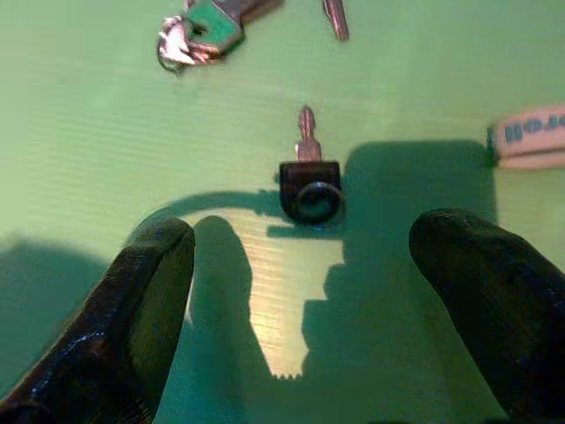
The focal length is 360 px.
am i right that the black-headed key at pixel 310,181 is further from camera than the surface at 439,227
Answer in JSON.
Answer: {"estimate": true}
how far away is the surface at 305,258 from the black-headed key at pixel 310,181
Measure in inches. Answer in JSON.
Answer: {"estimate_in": 1.0}
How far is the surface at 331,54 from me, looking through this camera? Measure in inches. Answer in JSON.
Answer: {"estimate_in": 5.1}
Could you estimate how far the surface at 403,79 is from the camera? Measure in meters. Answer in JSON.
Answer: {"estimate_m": 0.126}
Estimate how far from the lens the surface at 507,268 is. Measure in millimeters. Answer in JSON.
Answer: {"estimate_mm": 68}
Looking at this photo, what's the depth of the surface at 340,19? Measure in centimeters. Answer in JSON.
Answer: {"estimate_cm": 13.2}
